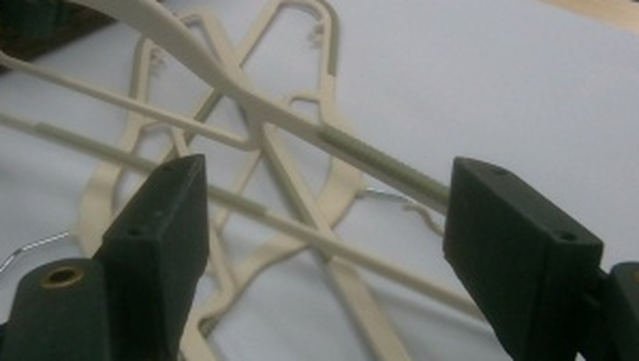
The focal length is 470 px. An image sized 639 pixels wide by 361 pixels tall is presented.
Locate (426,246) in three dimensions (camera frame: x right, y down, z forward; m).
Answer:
(0.056, 0.035, 0.253)

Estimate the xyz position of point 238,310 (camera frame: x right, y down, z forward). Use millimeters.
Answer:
(-40, 63, 228)

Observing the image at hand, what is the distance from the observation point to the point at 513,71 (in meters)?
0.352

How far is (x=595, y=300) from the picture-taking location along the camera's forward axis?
73 mm

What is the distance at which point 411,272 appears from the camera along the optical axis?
9.57 inches

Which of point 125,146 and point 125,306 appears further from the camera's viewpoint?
point 125,146

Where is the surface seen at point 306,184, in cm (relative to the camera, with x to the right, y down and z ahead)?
(-0.8, 0.2, 27.8)

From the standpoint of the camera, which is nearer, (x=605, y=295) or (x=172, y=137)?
(x=605, y=295)

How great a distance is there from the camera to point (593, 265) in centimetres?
7.2

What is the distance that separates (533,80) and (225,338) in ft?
0.907

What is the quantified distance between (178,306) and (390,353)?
0.157 meters

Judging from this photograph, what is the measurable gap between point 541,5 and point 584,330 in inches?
16.27

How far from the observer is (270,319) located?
0.226 metres

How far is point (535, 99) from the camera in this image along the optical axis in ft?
1.081

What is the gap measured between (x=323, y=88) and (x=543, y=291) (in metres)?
0.278

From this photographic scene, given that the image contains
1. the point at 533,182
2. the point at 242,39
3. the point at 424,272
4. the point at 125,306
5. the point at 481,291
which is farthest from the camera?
the point at 242,39

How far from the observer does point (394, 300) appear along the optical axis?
23.3 cm

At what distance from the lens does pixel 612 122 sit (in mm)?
314

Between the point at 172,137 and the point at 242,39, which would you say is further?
the point at 242,39

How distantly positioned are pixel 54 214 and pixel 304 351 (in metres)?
0.167

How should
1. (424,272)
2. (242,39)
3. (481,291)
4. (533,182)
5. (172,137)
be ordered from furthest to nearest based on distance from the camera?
(242,39)
(172,137)
(533,182)
(424,272)
(481,291)

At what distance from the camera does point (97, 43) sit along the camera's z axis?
1.256 ft

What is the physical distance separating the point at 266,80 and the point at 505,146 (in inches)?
6.80
